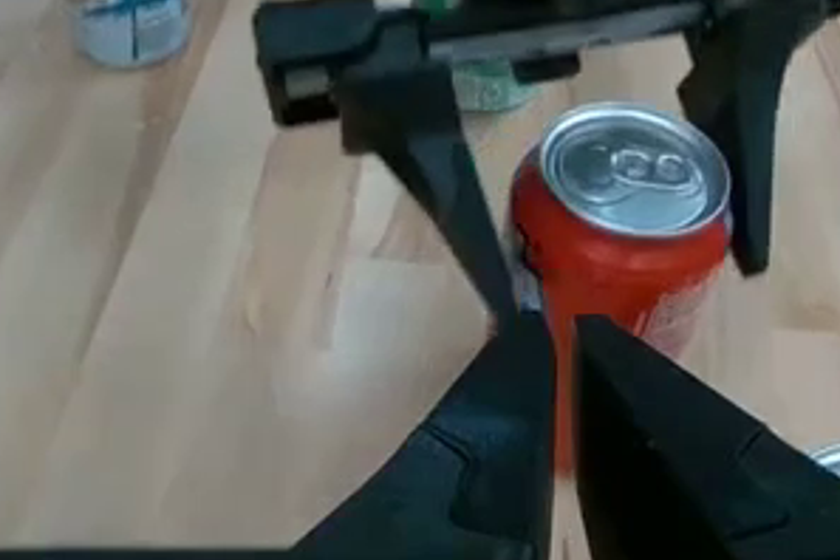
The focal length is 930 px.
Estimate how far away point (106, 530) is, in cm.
29.2
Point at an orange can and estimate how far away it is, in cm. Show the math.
Pixel: (620, 188)
Edges: (516, 288), (708, 288)
Size in pixels = 708 - 516 = 192 px
True size ~ 5.4 cm
Depth = focal length * true size / size in pixels = 930 * 5.4 / 192 = 26.2 cm
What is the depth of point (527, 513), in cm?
6.3
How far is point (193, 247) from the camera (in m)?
0.378
